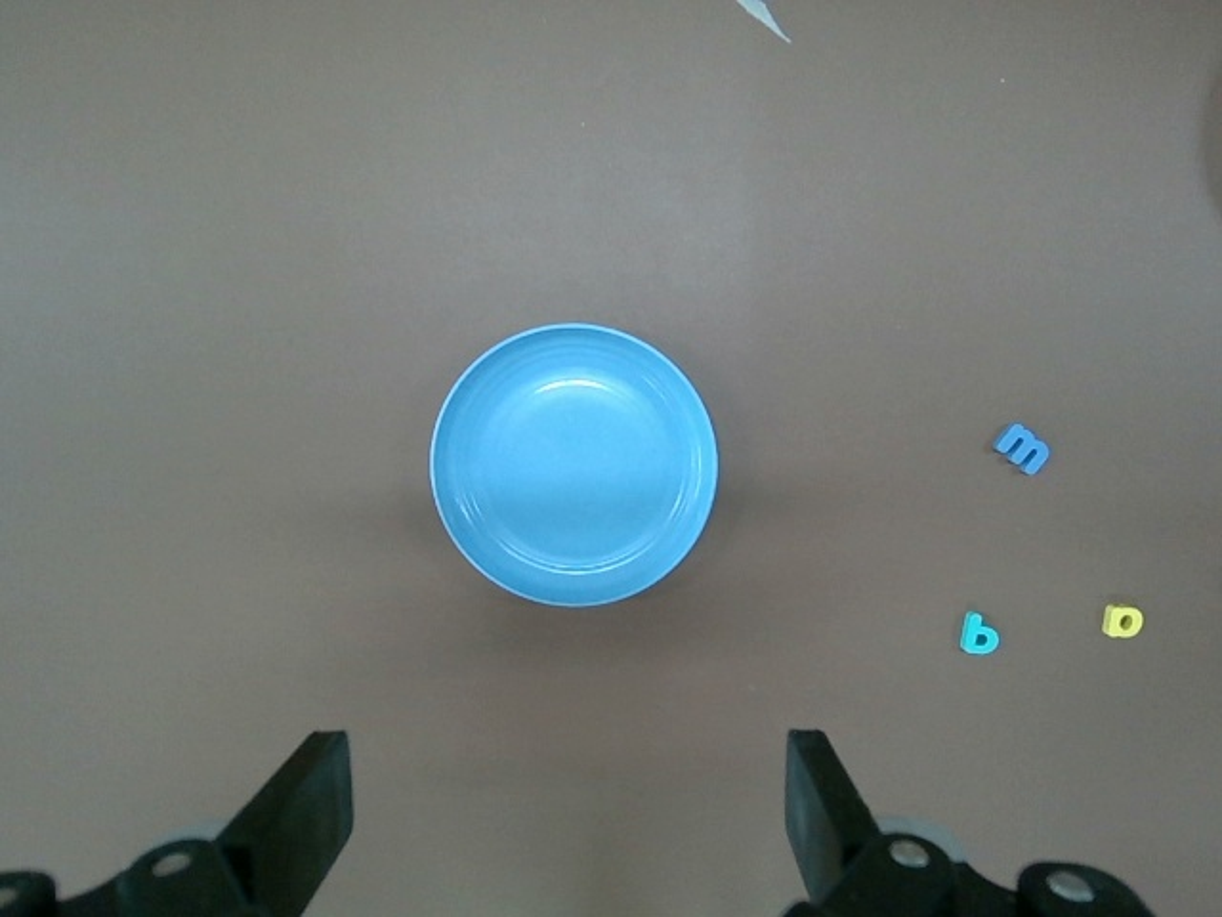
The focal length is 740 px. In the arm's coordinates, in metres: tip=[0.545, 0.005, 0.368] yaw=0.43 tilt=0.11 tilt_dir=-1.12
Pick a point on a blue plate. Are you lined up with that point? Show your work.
Blue plate: at (575, 447)
Spot straight below the gripper: (601, 454)
Error right in the picture ≈ -0.019 m
Error up in the picture ≈ 0.005 m
Picture right, in the arm's axes = (cos(yaw), sin(yaw)) = (cos(0.43), sin(0.43)) = (0.909, 0.417)
Picture up, in the arm's axes = (-sin(yaw), cos(yaw)) = (-0.417, 0.909)
Move = error right * picture right + error up * picture up = -0.019 * (0.909, 0.417) + 0.005 * (-0.417, 0.909) = (-0.019, -0.003) m
Target = tip + move = (0.545, 0.005) + (-0.019, -0.003) = (0.526, 0.002) m
Length of the move = sqrt((-0.019)^2 + (-0.003)^2) = 0.019 m
Lined up (within 0.02 m)? 0.019 < 0.02, so yes
